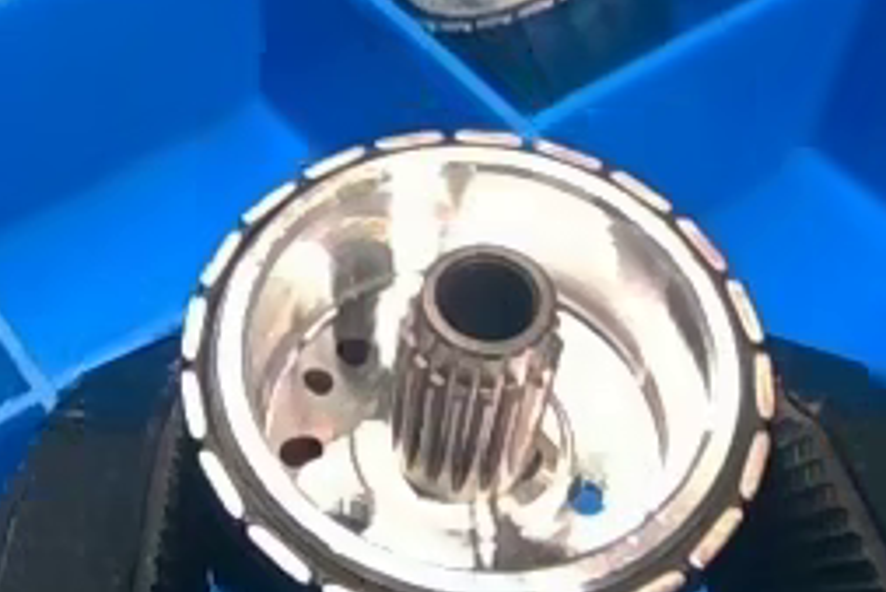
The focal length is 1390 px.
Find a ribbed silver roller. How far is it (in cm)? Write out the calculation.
Pixel: (485, 376)
Edges: (215, 489), (769, 368)
Size in pixels = √((769 − 215)² + (489 − 368)²) = 567 px
Actual size ≈ 3.4 cm
Distance from the camera = focal length × actual size / size in pixels = 1390 × 3.4 / 567 = 8.3 cm
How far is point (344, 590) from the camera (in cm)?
7.7
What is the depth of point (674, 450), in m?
0.08
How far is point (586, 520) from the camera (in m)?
0.08
